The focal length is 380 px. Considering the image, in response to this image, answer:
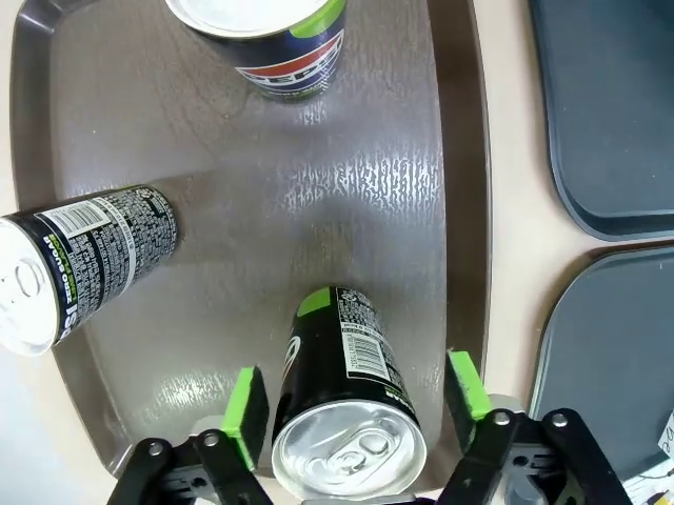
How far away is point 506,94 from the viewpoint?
0.194 m

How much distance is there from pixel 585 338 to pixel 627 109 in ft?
0.555

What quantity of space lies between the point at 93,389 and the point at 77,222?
0.595ft

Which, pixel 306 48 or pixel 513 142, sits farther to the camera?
pixel 513 142

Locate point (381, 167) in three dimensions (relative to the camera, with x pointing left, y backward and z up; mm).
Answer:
(-20, -203, 57)

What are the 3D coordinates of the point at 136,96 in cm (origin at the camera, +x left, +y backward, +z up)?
(12.3, -18.5, 10.4)

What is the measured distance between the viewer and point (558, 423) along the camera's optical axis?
8.6 centimetres

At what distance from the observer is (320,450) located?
113 millimetres

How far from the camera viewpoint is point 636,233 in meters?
0.218

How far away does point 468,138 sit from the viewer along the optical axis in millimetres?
190

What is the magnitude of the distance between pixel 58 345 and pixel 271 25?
0.823ft

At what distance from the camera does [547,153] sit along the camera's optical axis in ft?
0.670

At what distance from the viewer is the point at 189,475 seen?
84 millimetres

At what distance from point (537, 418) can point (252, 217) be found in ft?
0.844

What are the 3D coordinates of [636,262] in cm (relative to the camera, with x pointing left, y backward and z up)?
(-21.9, -22.7, 0.7)

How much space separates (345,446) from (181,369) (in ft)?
0.552

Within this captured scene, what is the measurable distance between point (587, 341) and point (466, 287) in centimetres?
12.1

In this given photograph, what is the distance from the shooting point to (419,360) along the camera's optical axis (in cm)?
23.9

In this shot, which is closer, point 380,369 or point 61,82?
point 380,369

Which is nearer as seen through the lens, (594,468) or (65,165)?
(594,468)

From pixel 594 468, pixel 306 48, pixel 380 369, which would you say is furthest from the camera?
pixel 380 369

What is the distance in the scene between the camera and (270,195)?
20.6 centimetres

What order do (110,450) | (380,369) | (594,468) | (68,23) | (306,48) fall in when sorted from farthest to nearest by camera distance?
1. (110,450)
2. (68,23)
3. (380,369)
4. (306,48)
5. (594,468)
